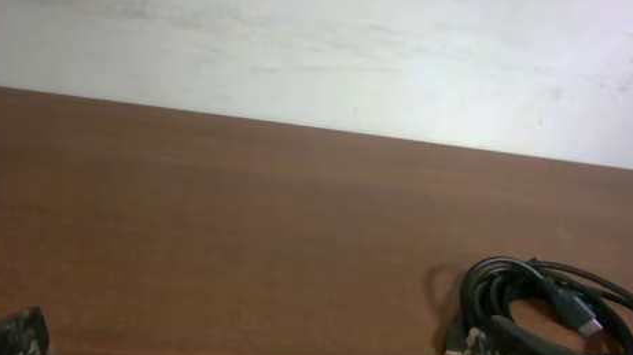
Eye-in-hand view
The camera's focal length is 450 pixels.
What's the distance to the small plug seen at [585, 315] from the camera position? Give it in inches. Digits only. 14.5
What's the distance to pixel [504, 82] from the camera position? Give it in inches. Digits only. 24.8
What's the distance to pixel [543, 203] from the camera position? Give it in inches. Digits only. 22.1
